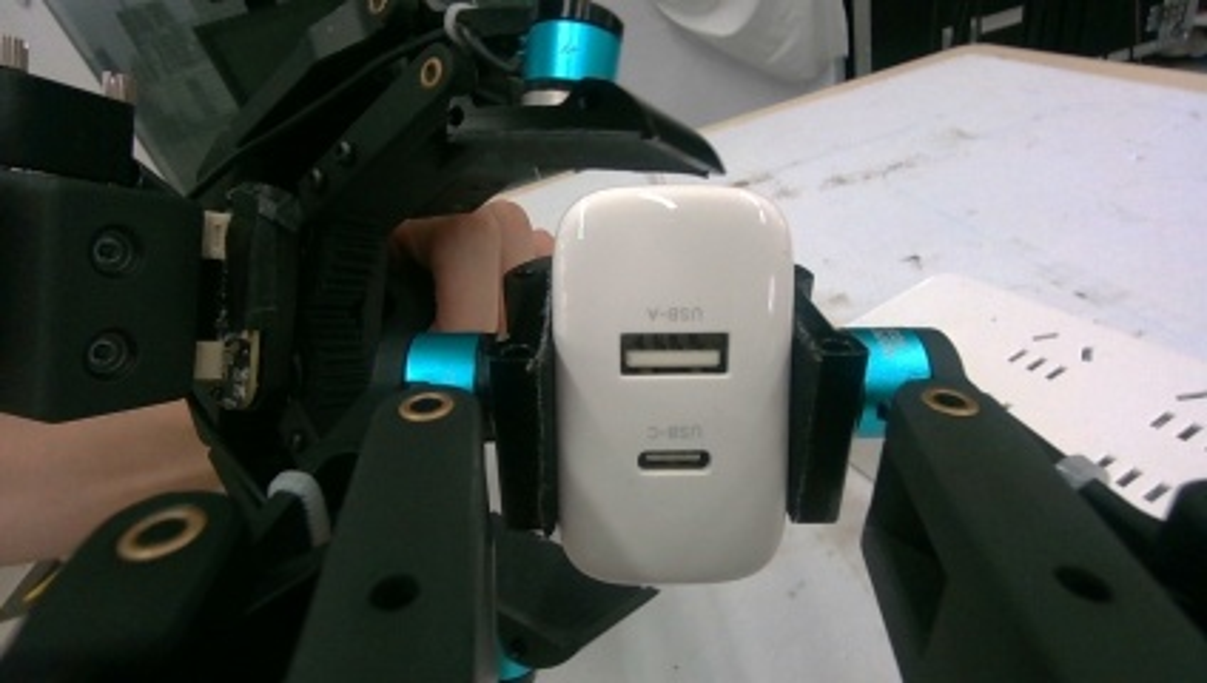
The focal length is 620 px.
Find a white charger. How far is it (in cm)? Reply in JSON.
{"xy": [673, 254], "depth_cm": 9.0}
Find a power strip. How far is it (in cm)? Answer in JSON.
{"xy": [1108, 394], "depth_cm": 18.4}
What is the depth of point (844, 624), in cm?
17.8
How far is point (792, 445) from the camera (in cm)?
9.4
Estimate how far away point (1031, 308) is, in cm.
22.2
